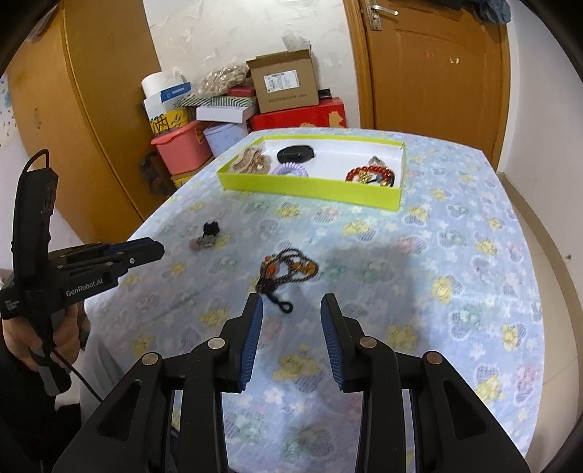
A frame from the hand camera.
Input: How far away from the viewer does the surface at (x=185, y=271) sit?
Output: 24.4 cm
Input: what is distance of the surface at (x=370, y=142) to the camera
Output: 33.5 cm
Input: Which of these is closer to the viewer: the surface at (x=104, y=282) or the surface at (x=458, y=172)?
Output: The surface at (x=104, y=282)
